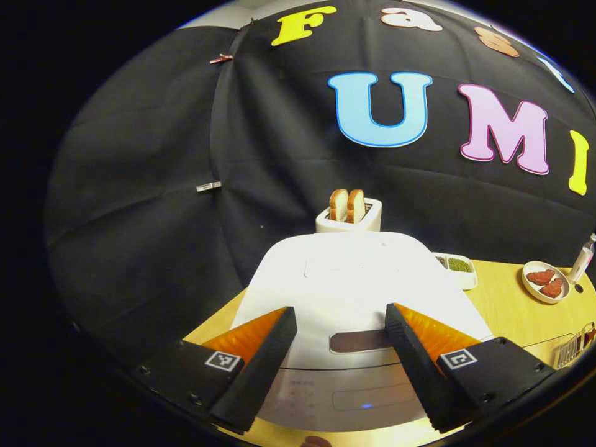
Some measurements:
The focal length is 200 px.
Tell me: the spot at [251, 146] or the spot at [343, 192], which is nearer the camera?
=> The spot at [343, 192].
distance from the spot at [343, 192] to the spot at [465, 267]?
=> 42.8cm.
Please compute the straight-line distance between the spot at [456, 103] and the spot at [188, 236].
=> 106.4cm.
What distance separates the spot at [406, 279] from the camera?
=> 18.6cm.
